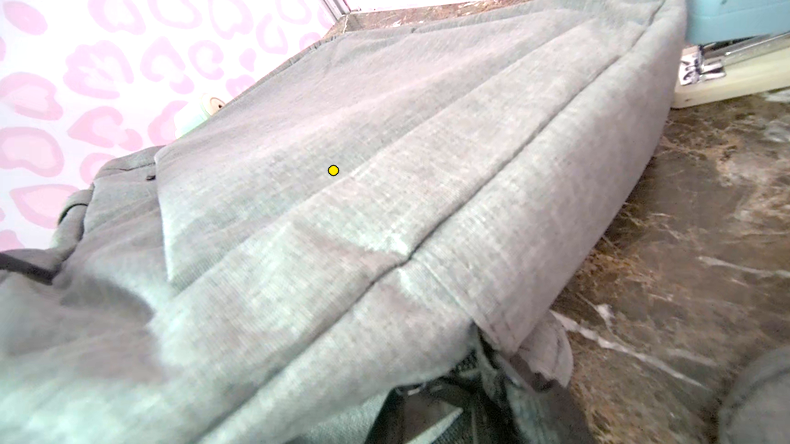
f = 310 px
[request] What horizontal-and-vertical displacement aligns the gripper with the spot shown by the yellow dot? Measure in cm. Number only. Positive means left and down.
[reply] +3.8, -5.7
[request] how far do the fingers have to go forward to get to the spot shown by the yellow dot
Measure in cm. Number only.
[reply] 4.5
